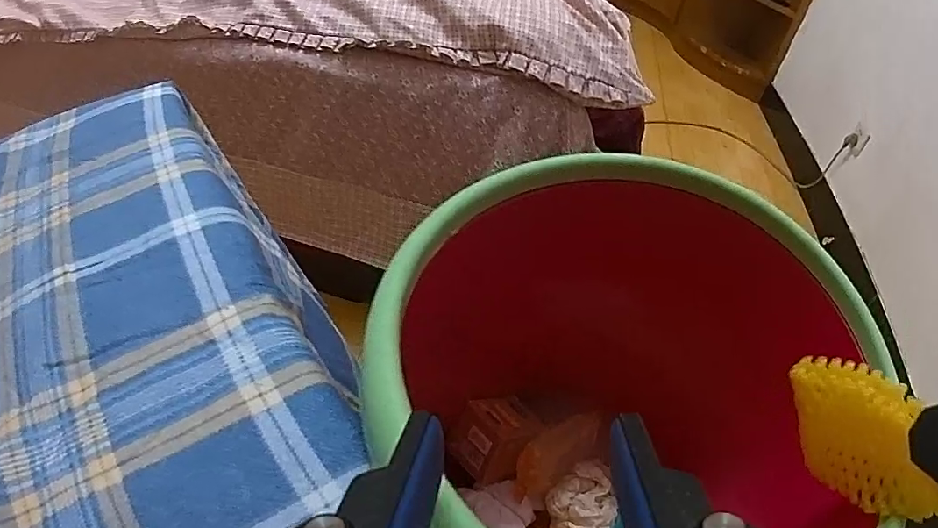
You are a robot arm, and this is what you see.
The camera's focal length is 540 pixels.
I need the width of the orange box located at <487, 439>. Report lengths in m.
0.049 metres
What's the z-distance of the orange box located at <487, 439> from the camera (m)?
0.355 metres
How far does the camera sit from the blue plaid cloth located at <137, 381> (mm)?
158 millimetres
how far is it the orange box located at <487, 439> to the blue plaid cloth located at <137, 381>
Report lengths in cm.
23.9 centimetres
